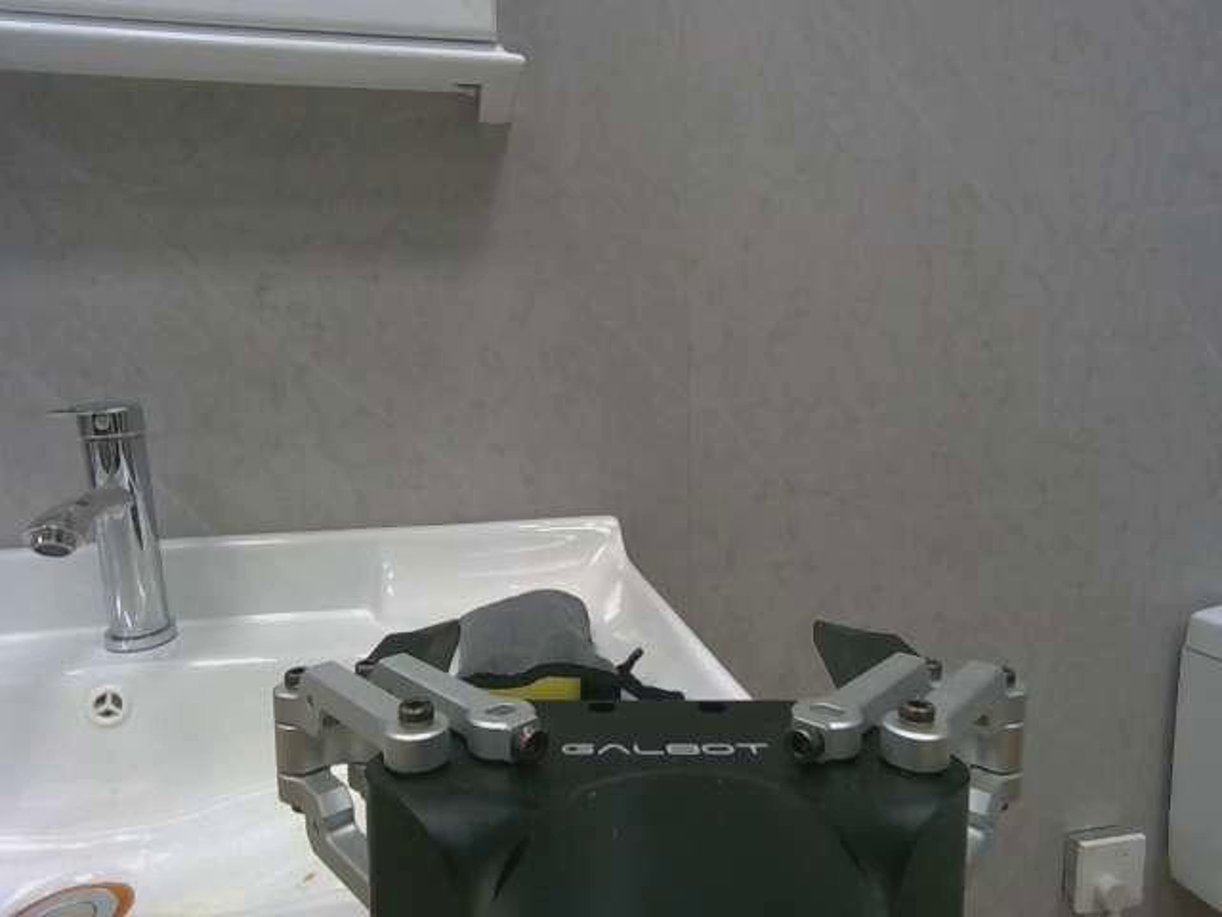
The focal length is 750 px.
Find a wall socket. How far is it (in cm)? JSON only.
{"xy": [1110, 862], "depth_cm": 85.3}
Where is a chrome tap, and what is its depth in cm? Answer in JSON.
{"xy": [115, 528], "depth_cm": 56.6}
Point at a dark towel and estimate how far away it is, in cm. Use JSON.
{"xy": [514, 629], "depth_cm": 48.5}
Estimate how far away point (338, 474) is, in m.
0.68
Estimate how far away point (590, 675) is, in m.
0.44
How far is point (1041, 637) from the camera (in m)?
0.84
